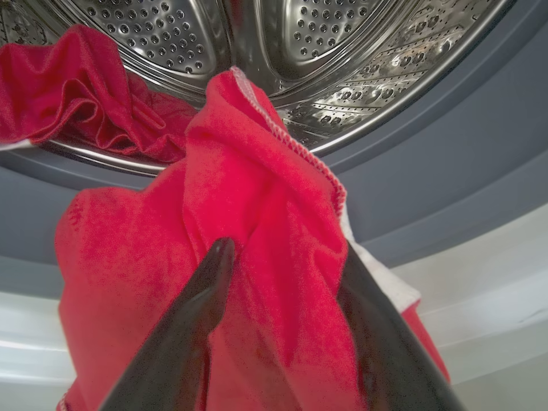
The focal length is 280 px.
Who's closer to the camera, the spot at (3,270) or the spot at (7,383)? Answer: the spot at (3,270)
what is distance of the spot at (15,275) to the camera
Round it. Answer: 11 cm
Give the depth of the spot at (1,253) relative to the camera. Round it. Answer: 11 cm
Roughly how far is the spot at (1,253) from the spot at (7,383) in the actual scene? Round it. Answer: 9 cm
